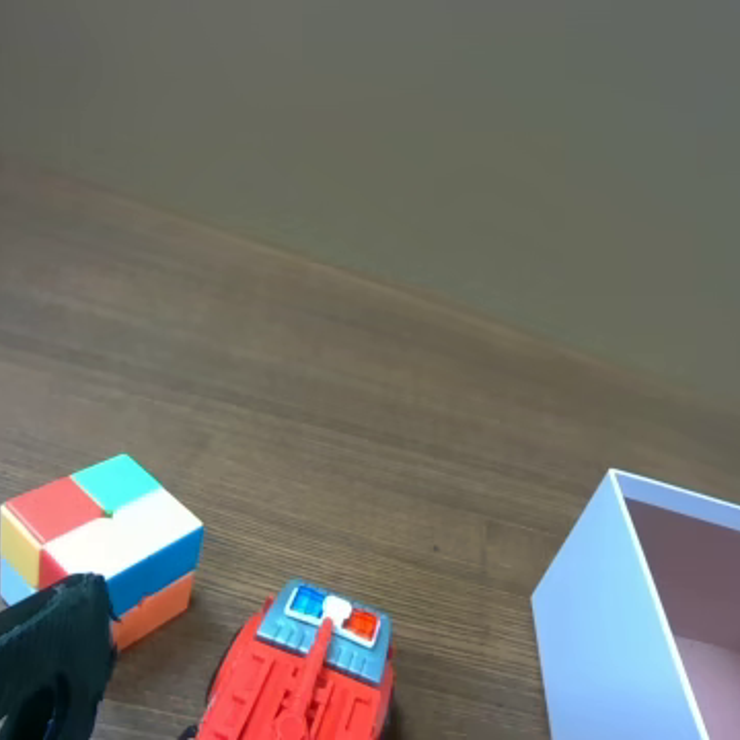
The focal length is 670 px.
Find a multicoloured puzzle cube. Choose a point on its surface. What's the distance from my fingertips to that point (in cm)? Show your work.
Where the fingertips would meet: at (428, 608), depth ≈ 9.5 cm
Multicoloured puzzle cube: at (97, 523), depth ≈ 23.4 cm
Forward = object depth - fingertip depth = 23.4 - 9.5 = 13.9 cm
Right of the fingertips ≈ -11.8 cm
Down from the fingertips ≈ 2.0 cm
Straight-line distance = √(forward² + right² + down²) = √(13.9² + (-11.8)² + 2.0²) = 18.3 cm
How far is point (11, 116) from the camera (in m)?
0.562
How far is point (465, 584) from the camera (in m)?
0.338
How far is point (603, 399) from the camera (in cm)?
57.1
